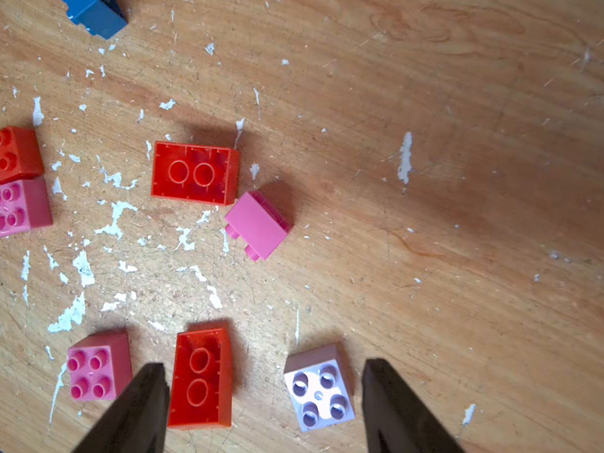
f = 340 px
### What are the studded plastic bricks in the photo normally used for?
They are snapped together to build toy models and structures.

### what is distance of the small red brick @ (x=202, y=378) to the camera
It's roughly 204 millimeters from the lens.

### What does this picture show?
Several colourful toy building bricks in red, pink, lilac and blue are scattered on a worn wooden surface, with dark gripper fingers at the bottom edge.

### narrower than 10 millimeters, the lilac brick @ (x=319, y=386)? (yes/no)
no

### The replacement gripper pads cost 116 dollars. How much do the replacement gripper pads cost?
116 dollars

